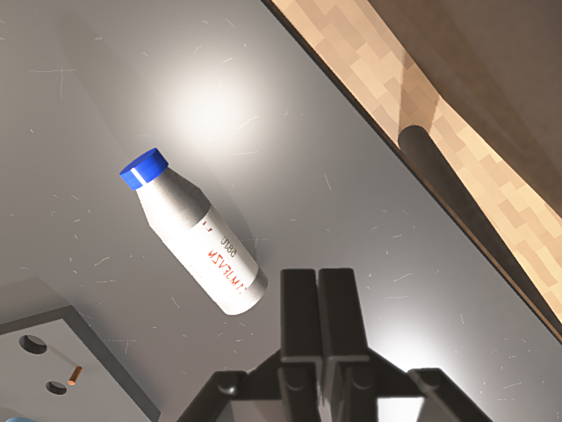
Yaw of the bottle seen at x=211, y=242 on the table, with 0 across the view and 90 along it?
59 deg
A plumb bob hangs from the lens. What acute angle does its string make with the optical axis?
31 deg
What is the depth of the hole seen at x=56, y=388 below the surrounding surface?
0.8cm
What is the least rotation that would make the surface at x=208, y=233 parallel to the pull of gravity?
41 deg
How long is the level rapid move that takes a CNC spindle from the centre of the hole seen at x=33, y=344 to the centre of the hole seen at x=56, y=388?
6.3cm
